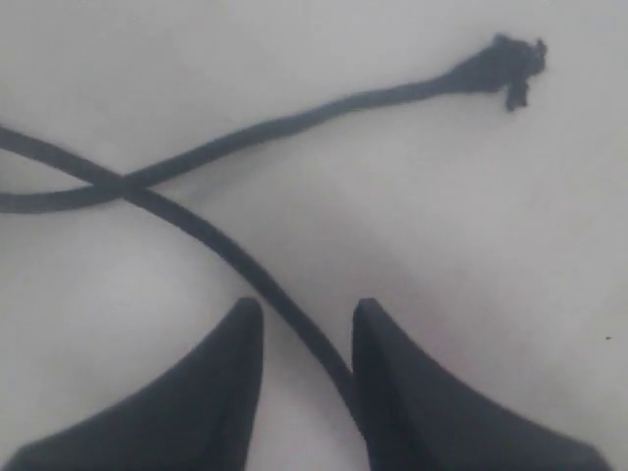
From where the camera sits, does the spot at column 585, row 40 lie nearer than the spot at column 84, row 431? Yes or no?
No
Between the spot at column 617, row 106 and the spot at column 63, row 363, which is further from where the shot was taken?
The spot at column 617, row 106
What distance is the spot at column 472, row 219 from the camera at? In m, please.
0.171 metres
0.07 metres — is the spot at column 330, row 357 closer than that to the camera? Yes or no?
No
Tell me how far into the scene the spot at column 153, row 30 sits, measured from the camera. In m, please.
0.168 metres
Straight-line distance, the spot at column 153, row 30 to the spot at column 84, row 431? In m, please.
0.143 metres
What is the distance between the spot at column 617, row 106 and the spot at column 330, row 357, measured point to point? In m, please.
0.141 metres
